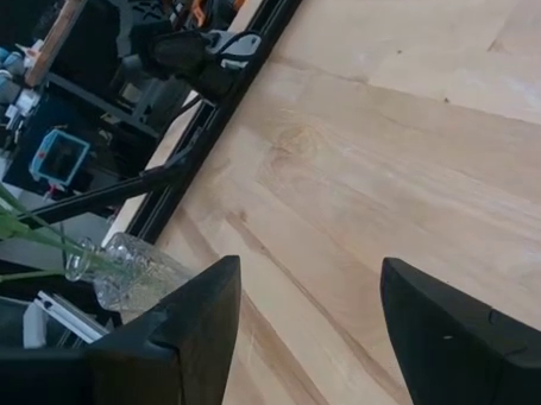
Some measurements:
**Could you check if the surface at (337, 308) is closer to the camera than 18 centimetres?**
No

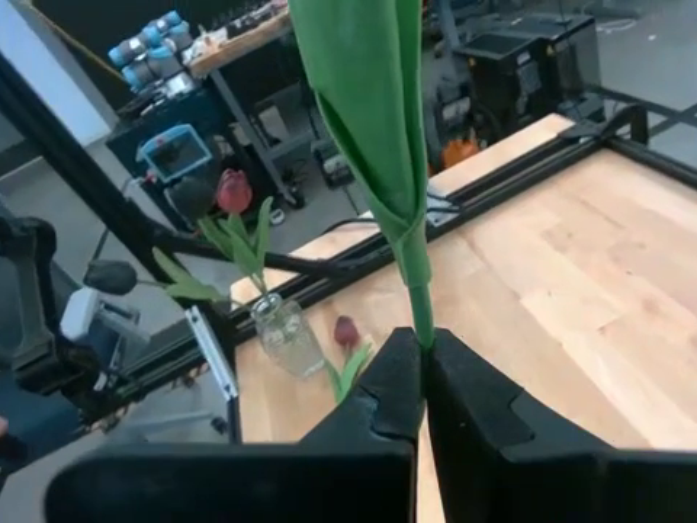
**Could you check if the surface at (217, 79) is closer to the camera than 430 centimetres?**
Yes

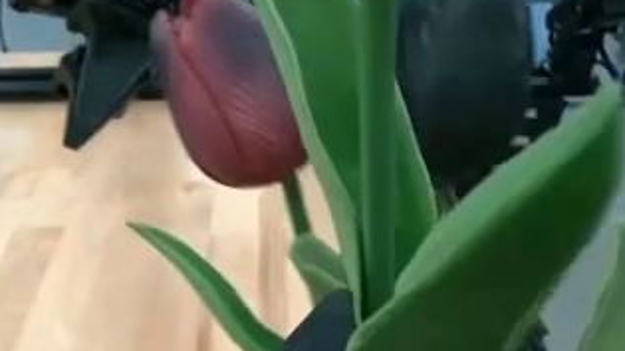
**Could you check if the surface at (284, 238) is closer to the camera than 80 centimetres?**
Yes

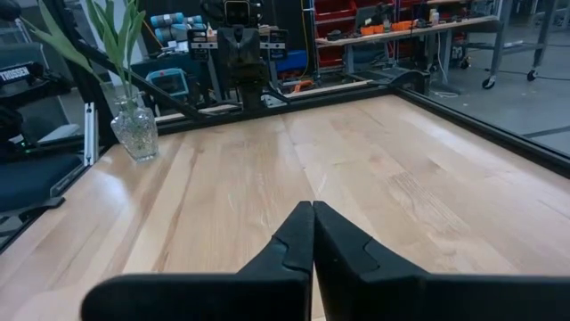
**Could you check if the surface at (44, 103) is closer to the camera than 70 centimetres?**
No

